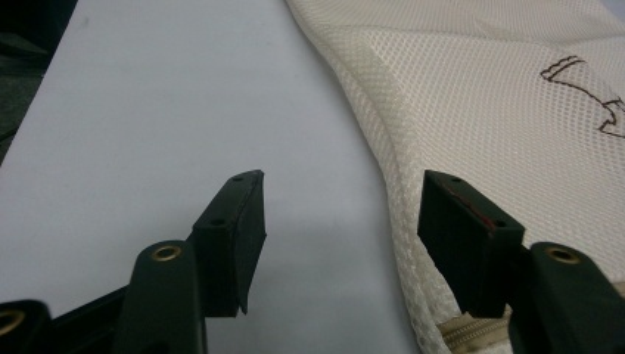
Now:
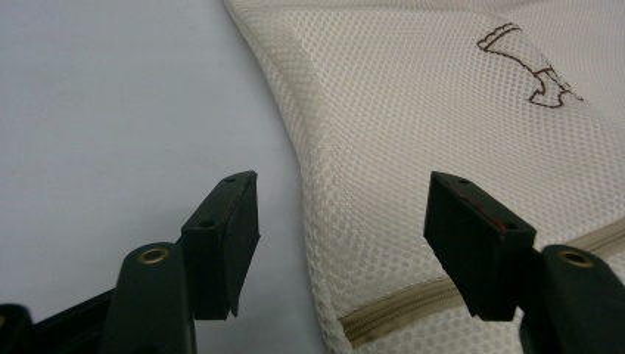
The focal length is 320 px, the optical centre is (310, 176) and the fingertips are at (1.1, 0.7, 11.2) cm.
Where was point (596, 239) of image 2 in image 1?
out of view
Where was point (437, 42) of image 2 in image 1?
[502, 68]
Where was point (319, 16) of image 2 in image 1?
[394, 37]
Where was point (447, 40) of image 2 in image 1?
[512, 68]
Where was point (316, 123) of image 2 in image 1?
[402, 131]
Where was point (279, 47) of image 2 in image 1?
[359, 61]
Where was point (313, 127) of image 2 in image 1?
[399, 135]
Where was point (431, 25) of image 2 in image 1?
[497, 53]
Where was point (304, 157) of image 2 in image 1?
[389, 163]
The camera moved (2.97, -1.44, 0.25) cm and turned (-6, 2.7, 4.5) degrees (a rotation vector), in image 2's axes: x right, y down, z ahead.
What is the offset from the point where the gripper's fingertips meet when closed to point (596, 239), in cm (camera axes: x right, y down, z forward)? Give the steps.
In image 1: out of view, so can't triangulate
Estimated depth ≈ 16.0 cm
Right of the camera = (x - centre x) · depth / focal length = (596 - 310) · 16.0 / 320 = 14.3 cm
Down from the camera = (y - centre y) · depth / focal length = (239 - 176) · 16.0 / 320 = 3.1 cm
From the fingertips = (right, down, depth) - fingertips = (14.3, 3.1, 16.0) - (1.1, 0.7, 11.2) = (13.2, 2.4, 4.8) cm
Would the fingertips close on that exact spot? no
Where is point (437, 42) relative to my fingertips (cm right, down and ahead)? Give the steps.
In image 1: (502, 68)
Lens distortion: small
Corrected for the turn = (502, 68) rotated by (6, -2.7, -4.5) degrees = (479, 18)
Parallax in x = 479 - 437 = 42 px
Pixels from centre = 479 - 310 = 169 px
Depth = (focal length · move right - pixels from centre · move ahead) / parallax = (320 · 2.97 - 169 · 0.25) / 42 = (950.4 - 42.25) / 42 = 908.15 / 42 = 21.6 cm
Right of the camera = (x - centre x) · depth / focal length = (437 - 310) · 21.6 / 320 = 8.6 cm
Down from the camera = (y - centre y) · depth / focal length = (42 - 176) · 21.6 / 320 = -9.0 cm
From the fingertips = (right, down, depth) - fingertips = (8.6, -9.0, 21.6) - (1.1, 0.7, 11.2) = (7.5, -9.7, 10.4) cm
Would the fingertips close on that exact spot? no
